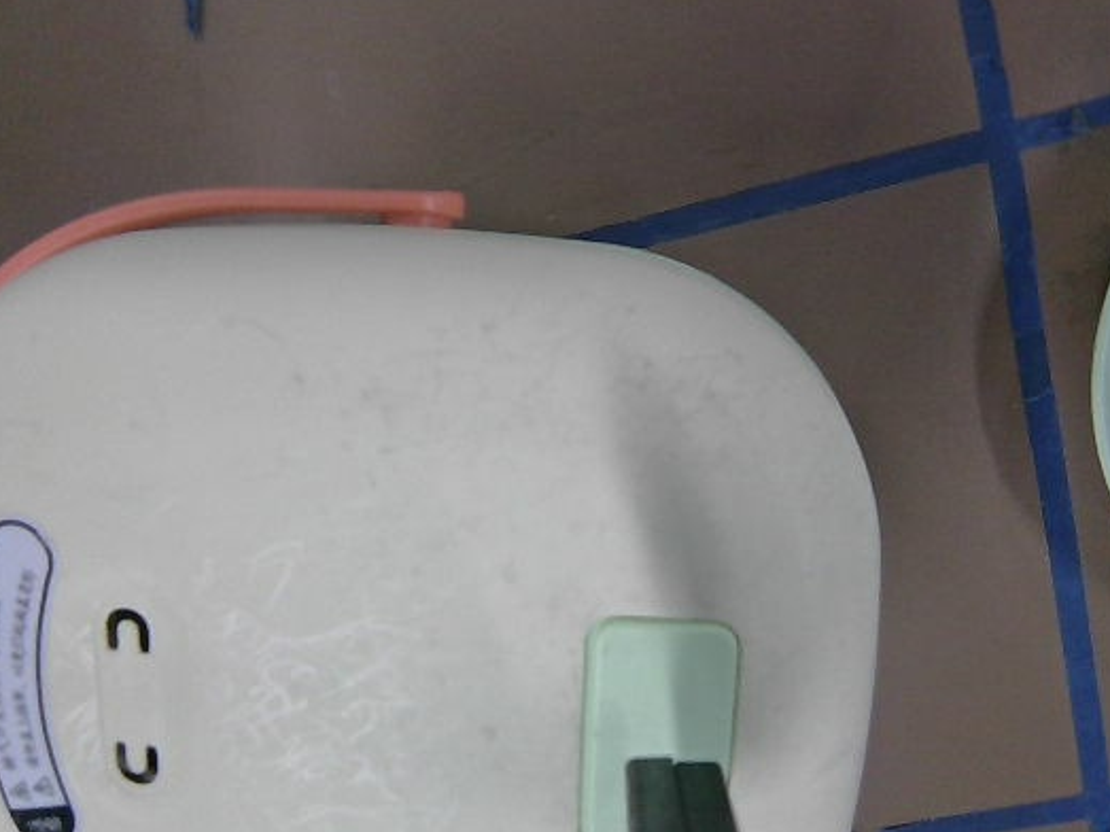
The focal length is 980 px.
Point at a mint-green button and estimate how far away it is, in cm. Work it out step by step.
Pixel: (654, 699)
Edges: (582, 735), (733, 742)
Apparent span = sqrt((733 - 582)**2 + (742 - 735)**2) = 151 px
Physical span ~ 2.6 cm
Distance from the camera = focal length * physical span / apparent span = 980 * 2.6 / 151 = 16.9 cm
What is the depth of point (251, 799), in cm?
17.9
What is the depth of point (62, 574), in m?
0.172
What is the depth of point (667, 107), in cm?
32.2
